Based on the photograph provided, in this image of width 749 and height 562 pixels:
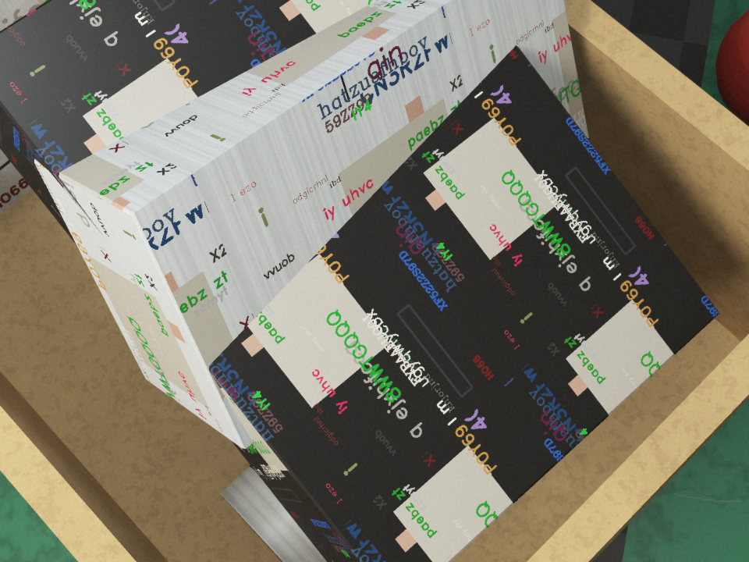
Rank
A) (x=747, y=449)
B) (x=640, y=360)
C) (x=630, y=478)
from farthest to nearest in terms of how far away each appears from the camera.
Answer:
(x=747, y=449)
(x=640, y=360)
(x=630, y=478)

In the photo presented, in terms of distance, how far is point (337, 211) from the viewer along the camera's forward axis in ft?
1.226

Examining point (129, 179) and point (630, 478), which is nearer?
point (129, 179)

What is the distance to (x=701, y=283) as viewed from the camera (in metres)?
0.498

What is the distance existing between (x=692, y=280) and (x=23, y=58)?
0.749ft

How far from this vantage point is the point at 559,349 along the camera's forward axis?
1.284 feet

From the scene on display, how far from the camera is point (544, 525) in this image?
484 millimetres

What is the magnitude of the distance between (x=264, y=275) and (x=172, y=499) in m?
0.169

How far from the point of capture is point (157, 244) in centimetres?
33.4

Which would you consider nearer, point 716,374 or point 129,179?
point 129,179

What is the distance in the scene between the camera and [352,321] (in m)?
0.374

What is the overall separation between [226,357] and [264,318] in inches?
0.66

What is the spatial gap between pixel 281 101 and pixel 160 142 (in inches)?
1.48

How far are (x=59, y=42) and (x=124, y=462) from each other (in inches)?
8.03

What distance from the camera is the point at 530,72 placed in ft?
1.322

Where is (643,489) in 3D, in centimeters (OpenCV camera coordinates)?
(8.3, 6.4, 37.1)

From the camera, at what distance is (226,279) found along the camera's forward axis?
354 mm

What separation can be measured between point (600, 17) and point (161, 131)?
0.170m

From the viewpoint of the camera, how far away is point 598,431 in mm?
497

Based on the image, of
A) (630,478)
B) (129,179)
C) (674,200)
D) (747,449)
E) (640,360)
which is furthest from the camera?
(747,449)

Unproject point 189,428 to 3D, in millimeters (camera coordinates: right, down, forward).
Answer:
(-78, 62, 506)

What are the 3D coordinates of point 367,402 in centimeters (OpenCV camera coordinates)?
(-0.2, 3.7, 37.1)
